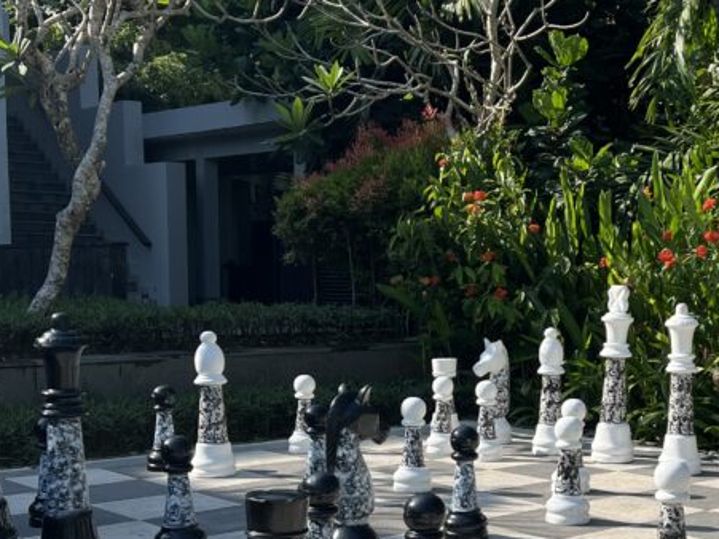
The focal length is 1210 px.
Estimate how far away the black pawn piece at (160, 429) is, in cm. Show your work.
Edge pixels: (165, 385), (159, 472)
Physical size ~ 39.7 cm
Size in the image = sqrt((165 - 159)**2 + (472 - 385)**2) = 87 px
Distance = focal length * physical size / size in the image = 1210 * 39.7 / 87 = 552.1 cm
